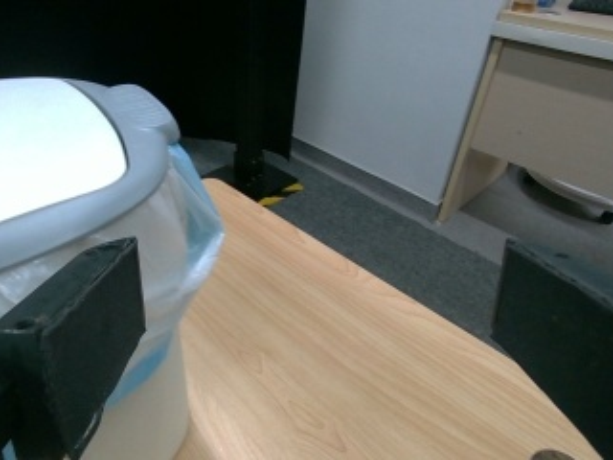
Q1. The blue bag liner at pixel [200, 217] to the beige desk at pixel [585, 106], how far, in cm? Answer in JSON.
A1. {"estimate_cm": 133.6}

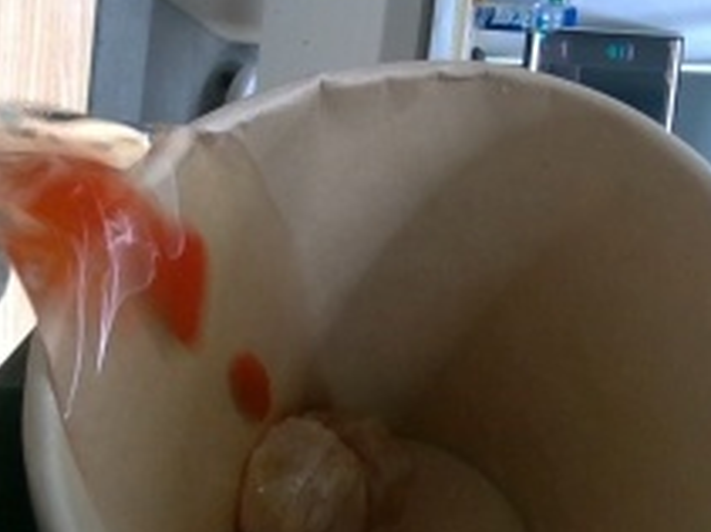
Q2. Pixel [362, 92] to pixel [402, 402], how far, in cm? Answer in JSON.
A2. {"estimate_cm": 7.0}

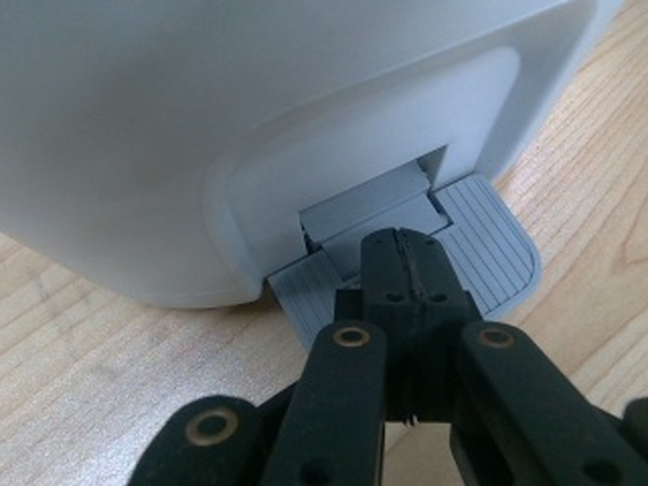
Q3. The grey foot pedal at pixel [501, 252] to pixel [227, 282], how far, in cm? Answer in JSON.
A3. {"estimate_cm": 6.7}

